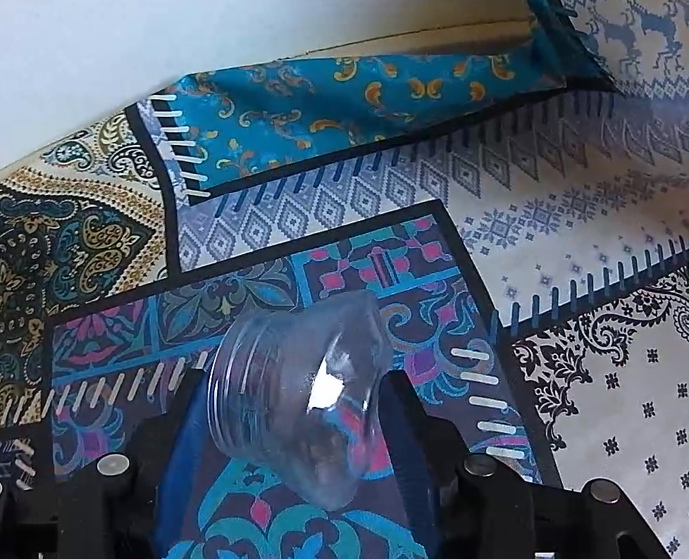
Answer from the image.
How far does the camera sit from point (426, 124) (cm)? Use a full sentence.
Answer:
Measured from the camera, point (426, 124) is 20.8 cm away.
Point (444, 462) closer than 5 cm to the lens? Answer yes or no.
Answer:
no
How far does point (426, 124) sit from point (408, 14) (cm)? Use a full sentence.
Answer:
The direct distance between point (408, 14) and point (426, 124) works out to 5.8 cm.
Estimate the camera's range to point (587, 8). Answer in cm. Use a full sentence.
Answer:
The estimated depth of point (587, 8) from the camera is 12.5 cm.
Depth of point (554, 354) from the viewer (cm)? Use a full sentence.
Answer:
The distance from the camera to point (554, 354) is 15.6 cm.
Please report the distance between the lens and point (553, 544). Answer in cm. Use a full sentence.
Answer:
The estimated depth of point (553, 544) from the camera is 6.8 cm.
